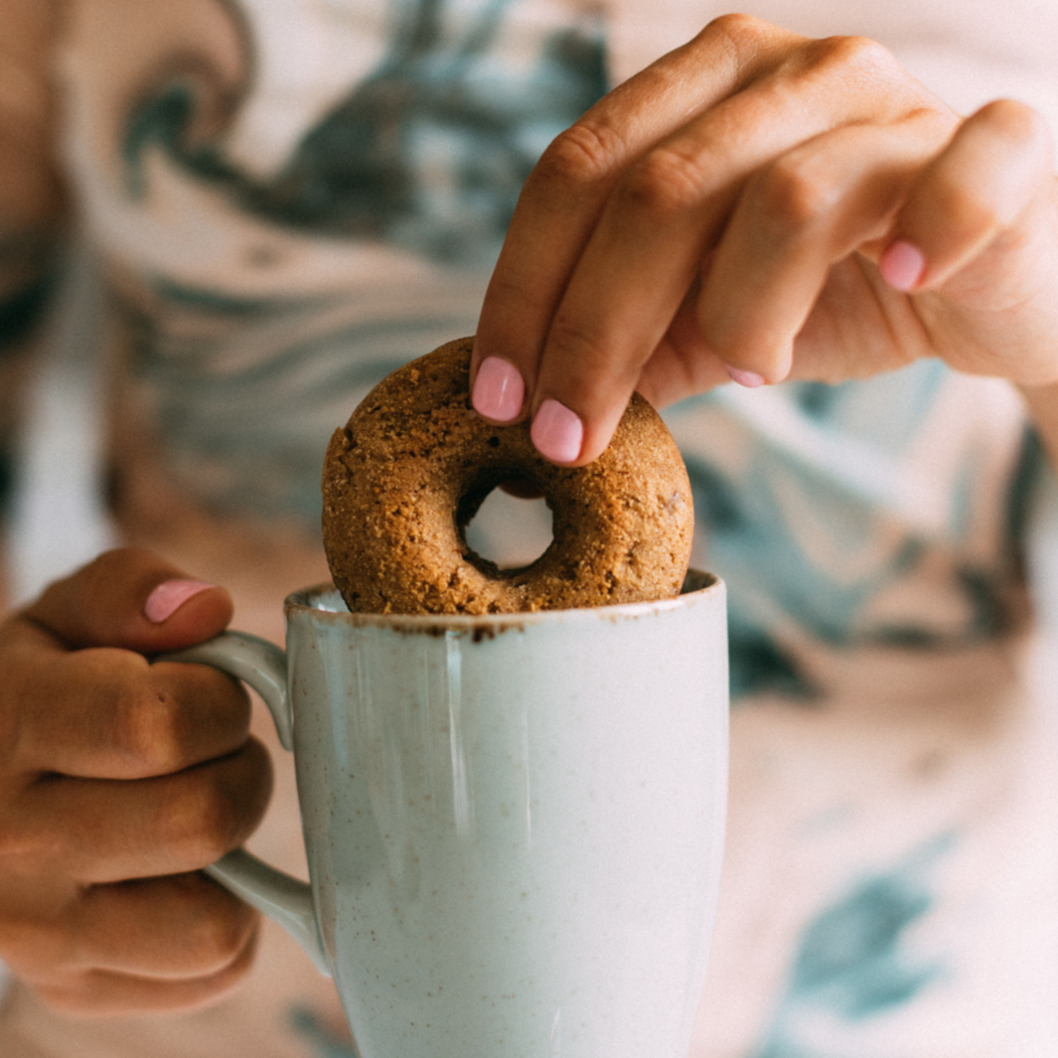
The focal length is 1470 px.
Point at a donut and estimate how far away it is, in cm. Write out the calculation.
Position in the image: (453, 474)
Edges: (323, 480), (691, 532)
Size in the image = √((691 − 323)² + (532 − 480)²) = 372 px
Real size ≈ 6.9 cm
Distance from the camera = focal length × real size ÷ size in the image = 1470 × 6.9 ÷ 372 = 27.3 cm
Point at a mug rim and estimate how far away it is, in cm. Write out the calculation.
Position in the image: (496, 622)
Edges: (287, 616), (722, 594)
Size in the image = √((722 − 287)² + (616 − 594)²) = 436 px
Real size ≈ 7.6 cm
Distance from the camera = focal length × real size ÷ size in the image = 1470 × 7.6 ÷ 436 = 25.6 cm
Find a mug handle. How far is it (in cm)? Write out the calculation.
Position in the image: (243, 864)
Edges: (236, 631), (325, 974)
Size in the image = √((325 − 236)² + (974 − 631)²) = 354 px
Real size ≈ 7.1 cm
Distance from the camera = focal length × real size ÷ size in the image = 1470 × 7.1 ÷ 354 = 29.5 cm
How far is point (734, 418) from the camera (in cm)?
45.7
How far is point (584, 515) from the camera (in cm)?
27.2
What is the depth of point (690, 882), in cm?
27.0
